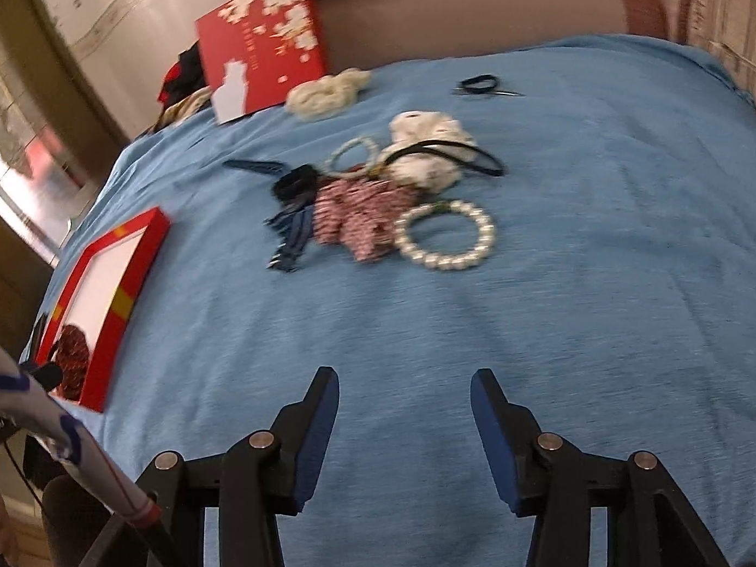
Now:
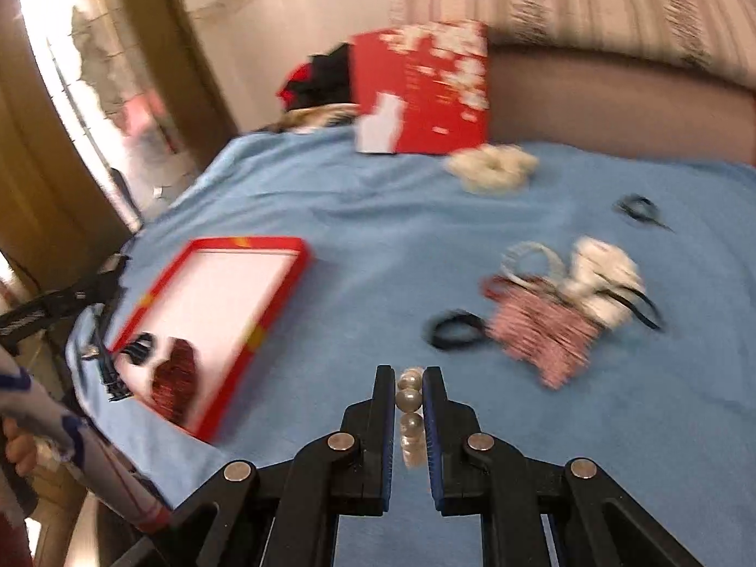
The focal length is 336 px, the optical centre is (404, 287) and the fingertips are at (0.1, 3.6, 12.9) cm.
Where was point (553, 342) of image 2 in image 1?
[358, 214]
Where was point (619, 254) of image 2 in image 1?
[434, 116]
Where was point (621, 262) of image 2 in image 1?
[436, 122]
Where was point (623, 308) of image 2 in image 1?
[439, 161]
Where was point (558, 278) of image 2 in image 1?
[373, 159]
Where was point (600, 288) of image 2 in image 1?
[406, 148]
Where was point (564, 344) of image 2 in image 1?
[370, 214]
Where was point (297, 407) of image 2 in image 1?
[154, 356]
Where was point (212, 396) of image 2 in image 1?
[92, 366]
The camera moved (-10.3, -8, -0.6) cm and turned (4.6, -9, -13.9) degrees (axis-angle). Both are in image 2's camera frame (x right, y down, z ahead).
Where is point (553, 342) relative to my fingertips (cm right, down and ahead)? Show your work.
In image 1: (358, 214)
Lens distortion: too large to triangulate
Estimated depth ≈ 24.8 cm
Right of the camera ≈ 12.0 cm
Down from the camera ≈ 4.4 cm
From the fingertips = (right, down, depth) - fingertips = (12.0, 4.4, 24.8) - (0.1, 3.6, 12.9) = (11.9, 0.8, 11.9) cm
Between the fingers? no
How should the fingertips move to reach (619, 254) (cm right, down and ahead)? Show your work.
In image 1: (434, 116)
Lens distortion: too large to triangulate
Estimated depth ≈ 27.4 cm
Right of the camera ≈ 20.7 cm
Down from the camera ≈ -3.3 cm
From the fingertips = (right, down, depth) - fingertips = (20.7, -3.3, 27.4) - (0.1, 3.6, 12.9) = (20.6, -6.9, 14.5) cm
Between the fingers? no
